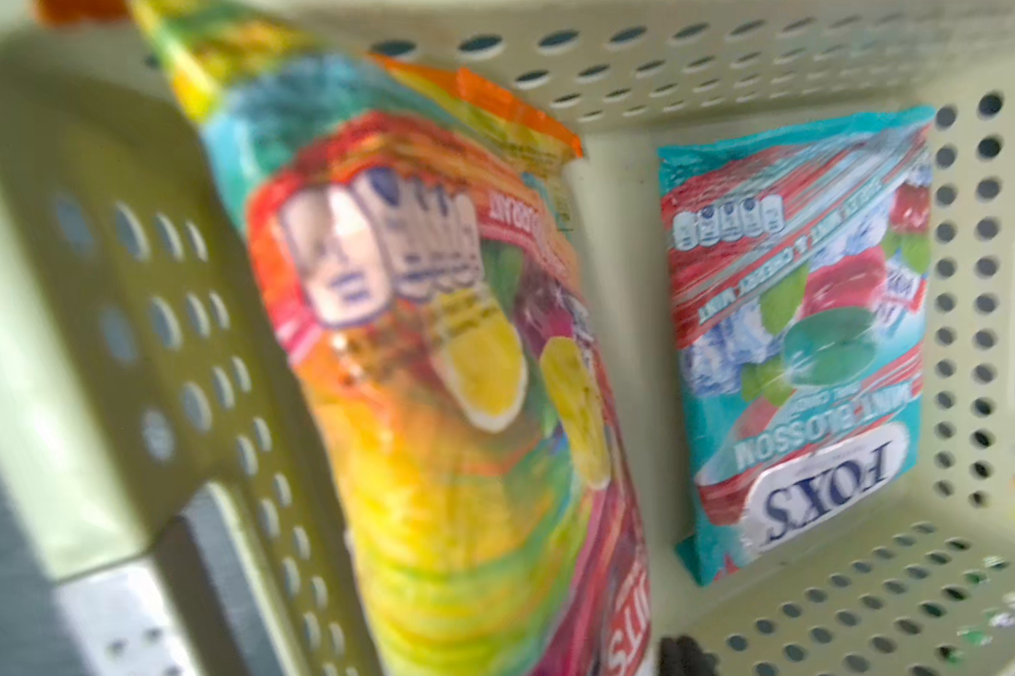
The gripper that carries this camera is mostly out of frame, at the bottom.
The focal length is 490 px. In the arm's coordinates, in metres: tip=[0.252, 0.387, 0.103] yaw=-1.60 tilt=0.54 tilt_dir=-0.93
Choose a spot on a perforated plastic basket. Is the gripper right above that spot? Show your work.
Perforated plastic basket: at (63, 246)
Spot straight below the gripper: (476, 531)
Error right in the picture ≈ -0.068 m
Error up in the picture ≈ 0.070 m
Picture right, in the arm's axes = (cos(yaw), sin(yaw)) = (cos(-1.60), sin(-1.60)) = (-0.029, -1.000)
Picture up, in the arm's axes = (-sin(yaw), cos(yaw)) = (1.000, -0.029)
Move = error right × picture right + error up × picture up = -0.068 × (-0.029, -1.000) + 0.070 × (1.000, -0.029) = (0.072, 0.066) m
Goal = tip + move = (0.252, 0.387) + (0.072, 0.066) = (0.324, 0.453) m
Distance to move = √(0.072² + 0.066²) = 0.098 m
Lined up (within 0.02 m)? 0.098 ≥ 0.02, so no
